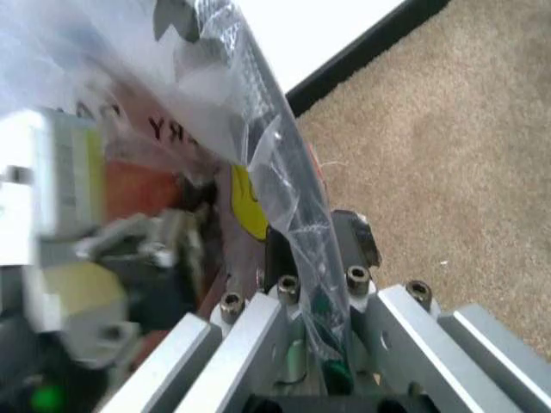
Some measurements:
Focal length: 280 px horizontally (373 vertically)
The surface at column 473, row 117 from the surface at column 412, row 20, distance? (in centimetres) 16.9 centimetres
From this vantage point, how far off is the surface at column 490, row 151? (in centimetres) 37.2 centimetres
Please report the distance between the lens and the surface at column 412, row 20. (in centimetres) 46.9 centimetres
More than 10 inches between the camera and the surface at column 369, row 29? yes
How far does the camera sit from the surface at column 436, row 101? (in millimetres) 425 millimetres
